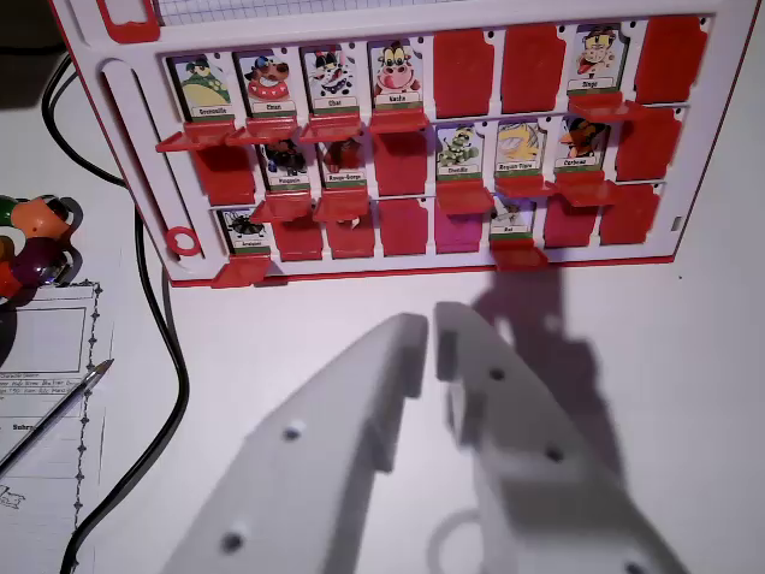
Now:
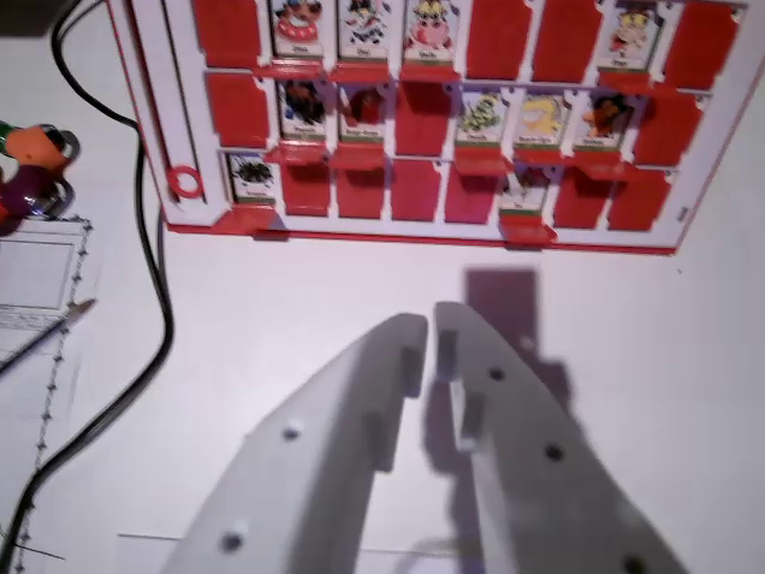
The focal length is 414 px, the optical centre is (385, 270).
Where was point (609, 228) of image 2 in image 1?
[601, 243]
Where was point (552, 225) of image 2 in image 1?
[544, 247]
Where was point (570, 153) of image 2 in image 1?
[552, 176]
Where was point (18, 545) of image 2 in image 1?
out of view
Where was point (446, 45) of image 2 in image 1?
[414, 87]
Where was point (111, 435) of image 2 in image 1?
[139, 488]
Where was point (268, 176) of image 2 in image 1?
[261, 226]
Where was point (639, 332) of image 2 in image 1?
[643, 343]
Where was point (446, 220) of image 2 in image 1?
[438, 251]
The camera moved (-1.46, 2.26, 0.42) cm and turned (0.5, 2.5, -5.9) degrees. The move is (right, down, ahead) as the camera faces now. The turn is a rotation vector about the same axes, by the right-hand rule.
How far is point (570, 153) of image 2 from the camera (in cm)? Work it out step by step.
Match in image 1: (552, 176)
Lens distortion: small
With the camera's turn undone = (552, 176) rotated by (-0.5, -2.5, 5.9) degrees = (539, 198)
Disparity in y = 198 - 153 = 45 px
Pixels from centre = 198 - 270 = -72 px
Depth = (focal length · move down - pixels from centre · move ahead) / disparity = (414 · 2.26 - (-72) · 0.42) / 45 = (935.64 - (-30.24)) / 45 = 965.88 / 45 = 21.5 cm
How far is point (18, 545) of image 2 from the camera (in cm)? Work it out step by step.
Match in image 1: out of view, so can't triangulate
Depth by eye ≈ 22.2 cm
